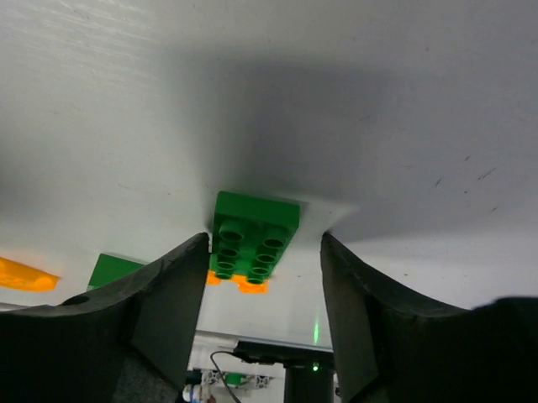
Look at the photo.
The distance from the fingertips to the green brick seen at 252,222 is 1.1 inches.
